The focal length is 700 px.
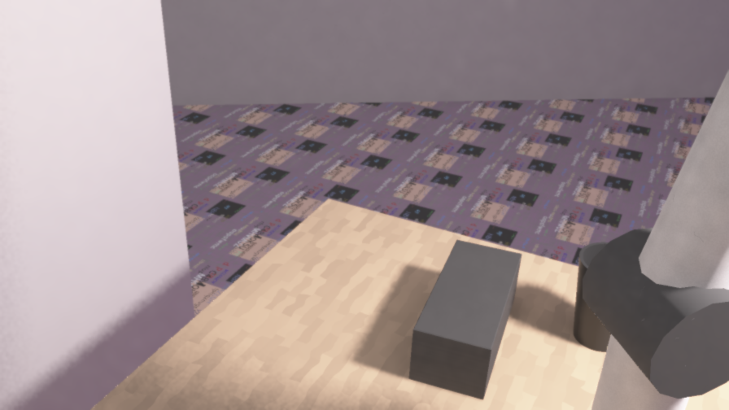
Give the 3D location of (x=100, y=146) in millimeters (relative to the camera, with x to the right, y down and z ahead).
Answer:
(-329, -74, 875)

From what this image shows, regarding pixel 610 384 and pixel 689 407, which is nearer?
pixel 610 384

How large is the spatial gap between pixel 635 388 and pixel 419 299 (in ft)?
1.052

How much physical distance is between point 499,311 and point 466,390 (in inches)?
2.98

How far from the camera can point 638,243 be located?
1.408 feet

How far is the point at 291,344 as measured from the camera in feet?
2.178

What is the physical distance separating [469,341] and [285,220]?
67.02 inches

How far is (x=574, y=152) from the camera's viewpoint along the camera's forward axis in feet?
9.120

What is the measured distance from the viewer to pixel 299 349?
25.92 inches

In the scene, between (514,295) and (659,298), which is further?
(514,295)

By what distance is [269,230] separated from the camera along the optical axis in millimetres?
2195

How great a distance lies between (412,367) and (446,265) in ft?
0.370

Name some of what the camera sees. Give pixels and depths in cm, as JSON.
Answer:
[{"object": "box", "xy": [464, 319], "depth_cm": 61.3}]

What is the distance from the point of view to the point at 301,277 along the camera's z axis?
2.487 ft

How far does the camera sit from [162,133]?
975mm

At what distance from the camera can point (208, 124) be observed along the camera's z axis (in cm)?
289.7

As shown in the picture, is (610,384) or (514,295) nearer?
(610,384)

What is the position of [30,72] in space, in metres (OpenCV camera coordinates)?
(-0.359, -0.142, 0.755)
